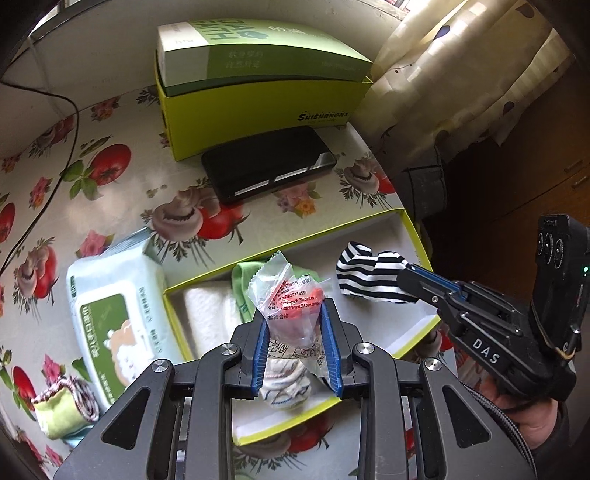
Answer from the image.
- What's the z-distance of the yellow box seen at [258, 100] from the camera?
- about 208 millimetres
- What's the z-distance of the black phone seen at [269, 166] from the camera?
- about 255 millimetres
- What's the z-distance of the small patterned sock seen at [284, 384] from the camera?
- about 157 millimetres
- What's the z-distance of the striped sock seen at [363, 271] from the camera?
- about 198 millimetres
- What's the z-distance of the curtain seen at [442, 92] from the camera?
- about 255 millimetres
- What's the z-distance of point [455, 244] from the camera?
- about 771 millimetres
- Work out how far the shallow yellow-rimmed tray seen at [412, 236] is from the camera's viewpoint.
- about 261 millimetres
